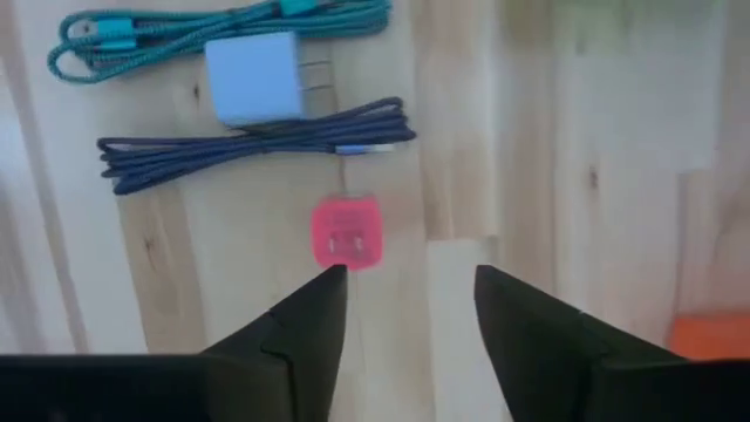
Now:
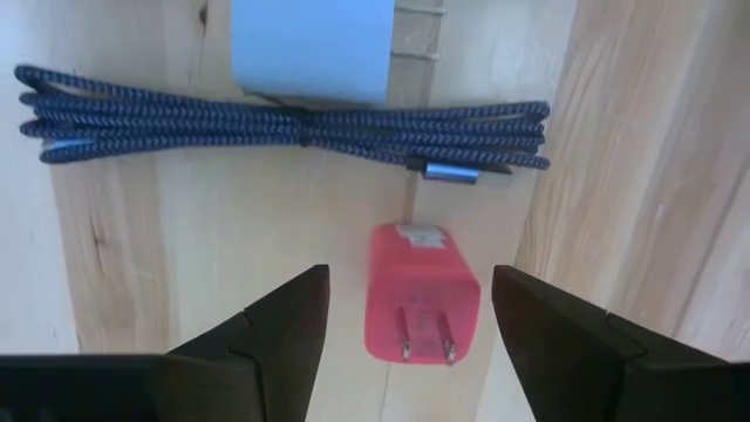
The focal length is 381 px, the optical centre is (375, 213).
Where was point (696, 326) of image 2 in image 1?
[566, 230]
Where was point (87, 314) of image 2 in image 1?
[145, 299]
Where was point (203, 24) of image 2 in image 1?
[196, 96]
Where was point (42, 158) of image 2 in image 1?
[114, 192]
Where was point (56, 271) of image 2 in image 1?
[123, 270]
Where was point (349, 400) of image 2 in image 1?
hidden
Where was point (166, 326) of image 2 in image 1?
[199, 296]
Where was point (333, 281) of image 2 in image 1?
[305, 243]
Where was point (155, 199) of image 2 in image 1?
[181, 208]
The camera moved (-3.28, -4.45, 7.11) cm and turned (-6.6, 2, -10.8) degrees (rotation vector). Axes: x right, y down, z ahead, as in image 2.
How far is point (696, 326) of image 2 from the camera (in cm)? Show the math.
Same point in image 1: (566, 230)
Lens distortion: small
Corrected for the turn = (566, 230) rotated by (6.6, -2, 10.8) degrees = (547, 220)
Shift in x = 547 − 696 = -149 px
Pixels from centre = 547 − 375 = 172 px
Depth = (focal length × move right − pixels from centre × move ahead) ÷ shift = (381 × (-3.28) − 172 × 7.11) ÷ (-149) = (-1249.68 − 1222.92) ÷ (-149) = -2472.6 ÷ (-149) = 16.6 cm
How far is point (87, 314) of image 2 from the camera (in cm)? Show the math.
Same point in image 1: (145, 299)
Lens distortion: small
Corrected for the turn = (145, 299) rotated by (6.6, -2, 10.8) degrees = (121, 210)
Shift in y = 210 − 314 = -104 px
Pixels from centre = 210 − 213 = -3 px
Depth = (focal length × move down − pixels from centre × move ahead) ÷ shift = (381 × (-4.45) − (-3) × 7.11) ÷ (-104) = (-1695.45 − (-21.33)) ÷ (-104) = -1674.12 ÷ (-104) = 16.1 cm
